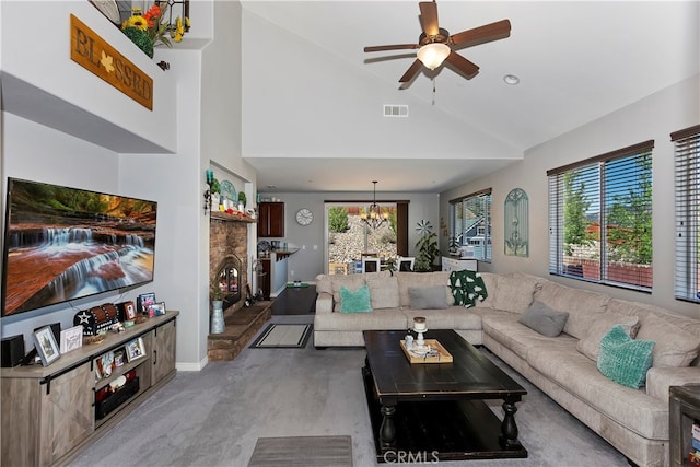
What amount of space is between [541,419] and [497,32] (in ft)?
9.91

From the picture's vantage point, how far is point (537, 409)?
2.79 m

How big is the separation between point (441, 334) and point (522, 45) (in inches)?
120

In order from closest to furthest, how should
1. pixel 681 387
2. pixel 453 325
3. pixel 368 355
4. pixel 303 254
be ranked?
pixel 681 387, pixel 368 355, pixel 453 325, pixel 303 254

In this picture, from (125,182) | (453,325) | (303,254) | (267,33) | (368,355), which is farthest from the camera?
(303,254)

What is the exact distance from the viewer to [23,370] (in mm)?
2008

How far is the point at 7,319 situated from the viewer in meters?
2.24

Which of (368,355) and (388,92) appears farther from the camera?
(388,92)

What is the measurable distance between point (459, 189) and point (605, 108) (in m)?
4.34

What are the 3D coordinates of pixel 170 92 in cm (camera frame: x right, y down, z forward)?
(-189, -149, 346)

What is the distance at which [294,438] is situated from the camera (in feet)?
7.87

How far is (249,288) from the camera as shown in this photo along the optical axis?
18.6ft

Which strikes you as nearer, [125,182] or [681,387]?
[681,387]

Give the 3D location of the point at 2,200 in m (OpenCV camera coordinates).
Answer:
(-2.04, -0.19, 1.93)

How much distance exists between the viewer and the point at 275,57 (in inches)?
198

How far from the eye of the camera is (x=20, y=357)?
2.09 m

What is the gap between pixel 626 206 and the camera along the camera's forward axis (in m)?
3.40

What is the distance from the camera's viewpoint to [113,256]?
277 centimetres

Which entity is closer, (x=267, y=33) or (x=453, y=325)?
(x=453, y=325)

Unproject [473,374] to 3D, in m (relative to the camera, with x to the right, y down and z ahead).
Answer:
(0.93, 1.07, 2.49)

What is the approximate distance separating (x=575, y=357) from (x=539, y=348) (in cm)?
29

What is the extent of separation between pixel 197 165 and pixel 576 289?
14.9 feet

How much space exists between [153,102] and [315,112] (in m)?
2.41
